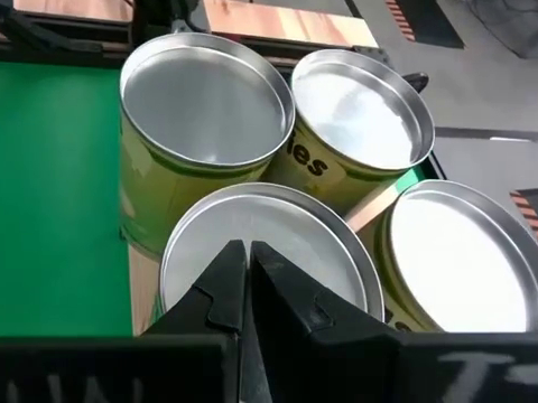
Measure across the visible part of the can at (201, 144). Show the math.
True size ~ 5.9 cm
Opposite edges: (121, 144), (281, 144)
Apparent size = 281 - 121 = 160 px
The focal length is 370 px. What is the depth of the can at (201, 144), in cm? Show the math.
Depth = focal length * true size / apparent size = 370 * 5.9 / 160 = 13.6 cm
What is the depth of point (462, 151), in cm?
186.0
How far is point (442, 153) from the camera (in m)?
1.81
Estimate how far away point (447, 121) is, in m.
1.97
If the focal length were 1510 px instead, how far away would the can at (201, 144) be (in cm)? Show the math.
Depth = focal length * true size / apparent size = 1510 * 5.9 / 160 = 55.7 cm
